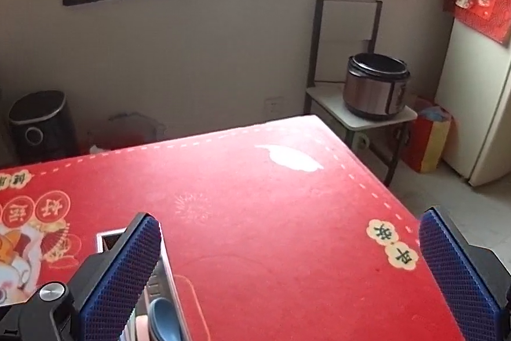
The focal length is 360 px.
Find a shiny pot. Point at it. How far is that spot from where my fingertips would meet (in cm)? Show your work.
Where the fingertips would meet: at (288, 222), depth ~ 12.9 cm
Shiny pot: at (374, 84), depth ~ 137.5 cm
Forward = object depth - fingertip depth = 137.5 - 12.9 = 124.6 cm
Right of the fingertips ~ 34.7 cm
Down from the fingertips ~ -18.8 cm
Distance = sqrt(forward**2 + right**2 + down**2) = sqrt(124.6**2 + 34.7**2 + (-18.8)**2) = 130.7 cm
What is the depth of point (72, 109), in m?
1.246
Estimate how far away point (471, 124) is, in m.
1.707
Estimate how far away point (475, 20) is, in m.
1.564
